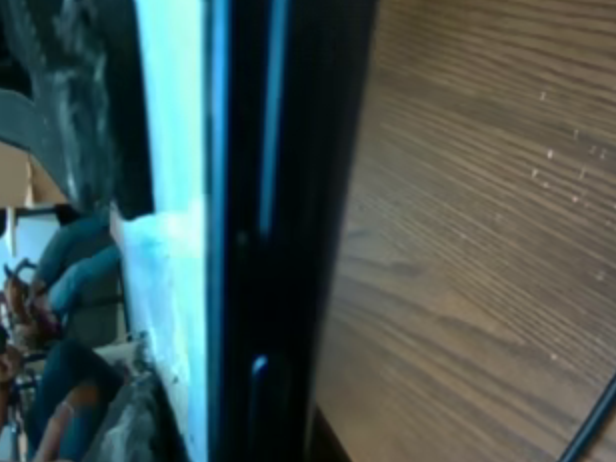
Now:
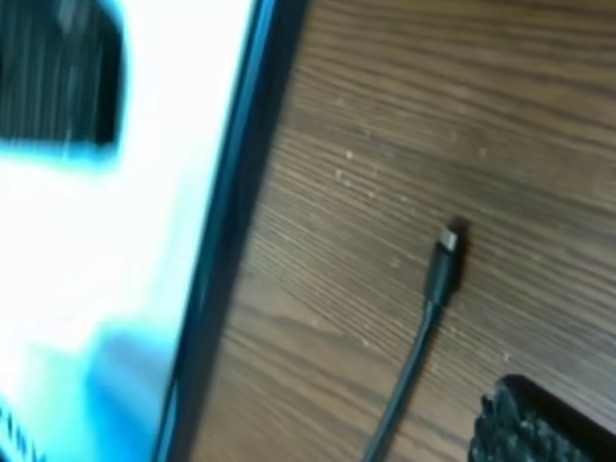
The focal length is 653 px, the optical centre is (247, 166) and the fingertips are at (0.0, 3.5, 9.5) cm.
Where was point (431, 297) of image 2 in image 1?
out of view
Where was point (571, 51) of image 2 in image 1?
out of view
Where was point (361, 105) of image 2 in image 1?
[570, 100]
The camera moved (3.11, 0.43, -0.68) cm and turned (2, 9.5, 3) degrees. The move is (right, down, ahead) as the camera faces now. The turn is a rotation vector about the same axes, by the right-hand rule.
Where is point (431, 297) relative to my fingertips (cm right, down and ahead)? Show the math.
Same point in image 1: out of view, so can't triangulate
Depth ≈ 23.6 cm
Right of the camera = (x − centre x) × depth / focal length = (431 − 247) × 23.6 / 653 = 6.6 cm
Down from the camera = (y − centre y) × depth / focal length = (297 − 166) × 23.6 / 653 = 4.7 cm
From the fingertips = (right, down, depth) − fingertips = (6.6, 4.7, 23.6) − (0.0, 3.5, 9.5) = (6.6, 1.2, 14.1) cm
Between the fingers? no
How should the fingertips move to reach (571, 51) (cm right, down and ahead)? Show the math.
Same point in image 1: out of view, so can't triangulate
Depth ≈ 19.3 cm
Right of the camera ≈ 9.7 cm
Down from the camera ≈ -3.5 cm
From the fingertips = (right, down, depth) − fingertips = (9.7, -3.5, 19.3) − (0.0, 3.5, 9.5) = (9.7, -7.0, 9.8) cm
Between the fingers? no
